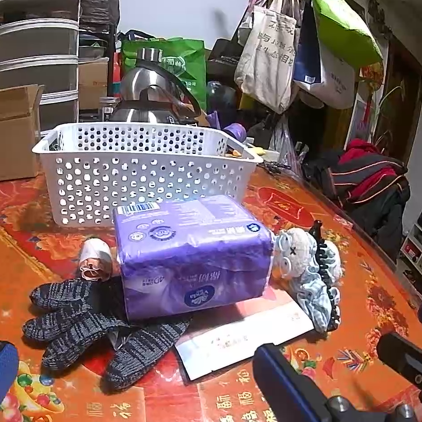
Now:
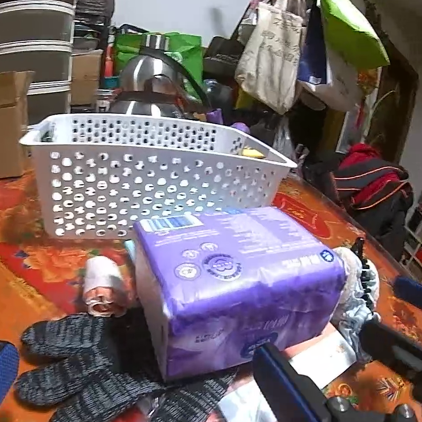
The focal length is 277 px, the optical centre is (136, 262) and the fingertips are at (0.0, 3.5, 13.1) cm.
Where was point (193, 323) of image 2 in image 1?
[138, 269]
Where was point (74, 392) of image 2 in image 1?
[65, 330]
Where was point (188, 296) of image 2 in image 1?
[134, 251]
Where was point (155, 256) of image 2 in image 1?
[120, 229]
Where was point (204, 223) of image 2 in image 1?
[160, 207]
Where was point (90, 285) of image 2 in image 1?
[83, 257]
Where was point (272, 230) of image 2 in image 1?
[213, 210]
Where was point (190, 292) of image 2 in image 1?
[136, 248]
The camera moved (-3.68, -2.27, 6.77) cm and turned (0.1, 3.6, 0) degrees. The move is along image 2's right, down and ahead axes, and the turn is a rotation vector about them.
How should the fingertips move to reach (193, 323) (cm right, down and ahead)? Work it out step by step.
Match in image 1: (138, 269)
Lens distortion: small
With the camera's turn undone = (138, 269) rotated by (-0.1, -3.6, 0) degrees = (121, 269)
Shift in x = 121 - 193 = -72 px
Pixels from centre = 121 - 136 = -15 px
Depth = (focal length * move right - pixels from centre * move ahead) / shift = (277 * (-3.68) - (-15) * 6.77) / (-72) = (-1019.36 - (-101.55)) / (-72) = -917.81 / (-72) = 12.7 cm
Right of the camera = (x - centre x) * depth / focal length = (193 - 136) * 12.7 / 277 = 2.6 cm
Down from the camera = (y - centre y) * depth / focal length = (323 - 262) * 12.7 / 277 = 2.8 cm
From the fingertips = (right, down, depth) - fingertips = (2.6, 2.8, 12.7) - (0.0, 3.5, 13.1) = (2.6, -0.7, -0.4) cm
If I closed now, would that point be between the fingertips? maybe
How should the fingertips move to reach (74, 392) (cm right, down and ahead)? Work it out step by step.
Match in image 1: (65, 330)
Lens distortion: too large to triangulate
Depth by eye ~ 15.8 cm
Right of the camera ~ -3.9 cm
Down from the camera ~ 8.2 cm
From the fingertips = (right, down, depth) - fingertips = (-3.9, 8.2, 15.8) - (0.0, 3.5, 13.1) = (-3.9, 4.7, 2.7) cm
If I closed now, would that point be between the fingertips? no
